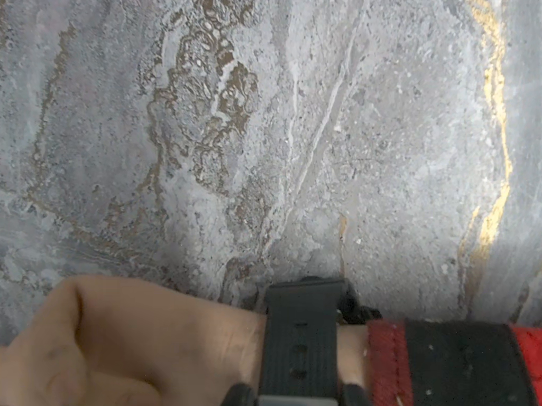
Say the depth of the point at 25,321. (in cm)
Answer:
Depth: 17.8 cm.
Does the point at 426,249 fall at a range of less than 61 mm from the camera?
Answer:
no
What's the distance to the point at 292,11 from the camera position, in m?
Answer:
Roughly 0.137 m.
